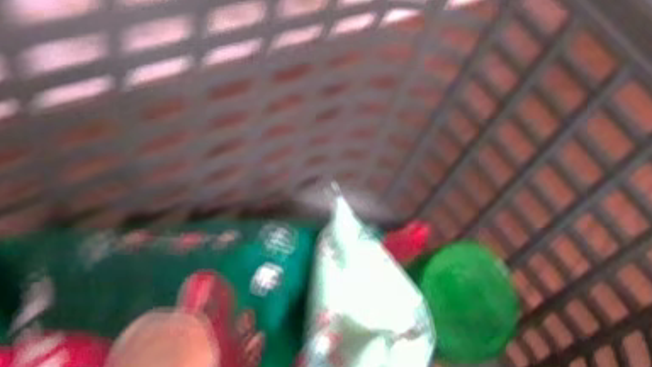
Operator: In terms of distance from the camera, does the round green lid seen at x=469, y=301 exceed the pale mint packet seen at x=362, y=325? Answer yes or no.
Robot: Yes.
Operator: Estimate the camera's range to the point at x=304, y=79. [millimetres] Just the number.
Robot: 313
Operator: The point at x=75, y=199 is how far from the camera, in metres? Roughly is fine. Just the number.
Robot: 0.29
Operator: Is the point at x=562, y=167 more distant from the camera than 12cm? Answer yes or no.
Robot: Yes.
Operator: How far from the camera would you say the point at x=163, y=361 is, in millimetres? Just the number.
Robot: 219
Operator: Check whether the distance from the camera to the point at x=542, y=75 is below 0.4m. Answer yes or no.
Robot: Yes.
